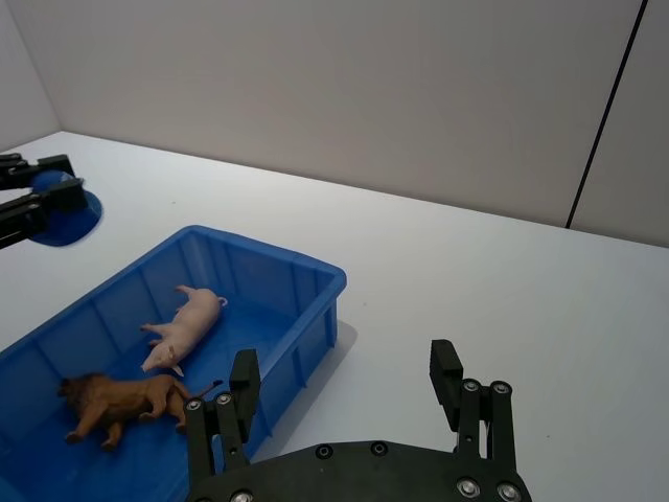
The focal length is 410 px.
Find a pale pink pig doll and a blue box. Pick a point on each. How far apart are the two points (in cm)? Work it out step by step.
Pale pink pig doll: pixel (193, 319), depth ~ 36.0 cm
Blue box: pixel (282, 292), depth ~ 38.3 cm
Difference across the image ~ 7.8 cm
Depth difference = 38.3 - 36.0 = 2.3 cm
Distance = sqrt(difference across the image**2 + depth difference**2) = sqrt(7.8**2 + 2.3**2) = 8.1 cm
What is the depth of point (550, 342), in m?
0.361
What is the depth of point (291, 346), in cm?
28.0
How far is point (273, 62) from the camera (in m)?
0.567
